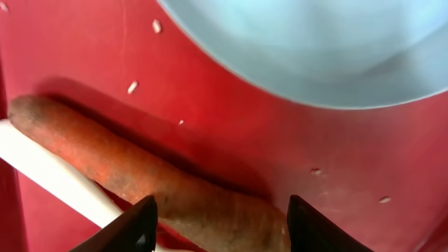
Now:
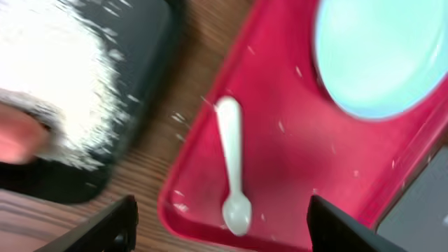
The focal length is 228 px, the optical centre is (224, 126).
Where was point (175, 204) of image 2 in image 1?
out of view
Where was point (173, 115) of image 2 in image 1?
out of view
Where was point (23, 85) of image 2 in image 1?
out of view
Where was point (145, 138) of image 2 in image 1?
out of view
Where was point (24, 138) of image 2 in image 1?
out of view
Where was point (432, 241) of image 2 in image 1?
out of view
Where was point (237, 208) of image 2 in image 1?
out of view
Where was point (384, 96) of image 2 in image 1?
[431, 25]
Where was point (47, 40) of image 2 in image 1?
out of view
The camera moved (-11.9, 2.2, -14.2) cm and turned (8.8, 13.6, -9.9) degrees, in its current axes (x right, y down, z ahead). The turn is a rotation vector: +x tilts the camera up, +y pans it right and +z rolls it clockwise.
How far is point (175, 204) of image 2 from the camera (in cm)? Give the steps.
Same point in image 1: out of view, so can't triangulate
Depth by eye ≈ 24.2 cm
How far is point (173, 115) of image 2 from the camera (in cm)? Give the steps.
Same point in image 1: out of view, so can't triangulate
Depth by eye ≈ 21.4 cm
